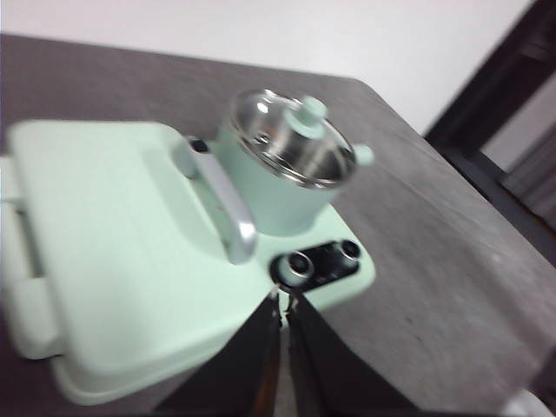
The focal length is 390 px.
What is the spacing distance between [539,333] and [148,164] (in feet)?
2.143

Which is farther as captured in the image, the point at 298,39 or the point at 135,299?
the point at 298,39

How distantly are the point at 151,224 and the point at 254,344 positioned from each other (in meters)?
0.282

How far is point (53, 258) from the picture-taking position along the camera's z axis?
29.1 centimetres

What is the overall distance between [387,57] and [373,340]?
88.1 cm

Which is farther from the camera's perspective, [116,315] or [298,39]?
[298,39]

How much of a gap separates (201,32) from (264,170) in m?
0.494

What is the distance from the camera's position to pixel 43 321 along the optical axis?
0.875 ft

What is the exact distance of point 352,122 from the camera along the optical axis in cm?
90.3

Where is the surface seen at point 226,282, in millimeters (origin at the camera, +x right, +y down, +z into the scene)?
(-50, 64, 341)

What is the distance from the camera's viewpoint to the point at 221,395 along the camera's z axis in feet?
0.232

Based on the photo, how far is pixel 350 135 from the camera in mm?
856

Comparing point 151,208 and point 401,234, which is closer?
point 151,208

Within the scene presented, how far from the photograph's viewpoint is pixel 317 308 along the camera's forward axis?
411 millimetres

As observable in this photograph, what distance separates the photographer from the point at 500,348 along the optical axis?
0.576 m

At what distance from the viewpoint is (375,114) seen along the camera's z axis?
39.41 inches

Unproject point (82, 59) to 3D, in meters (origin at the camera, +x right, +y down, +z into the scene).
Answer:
(-0.316, -0.234, 0.619)

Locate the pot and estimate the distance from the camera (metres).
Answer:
[269, 196], 0.405 metres
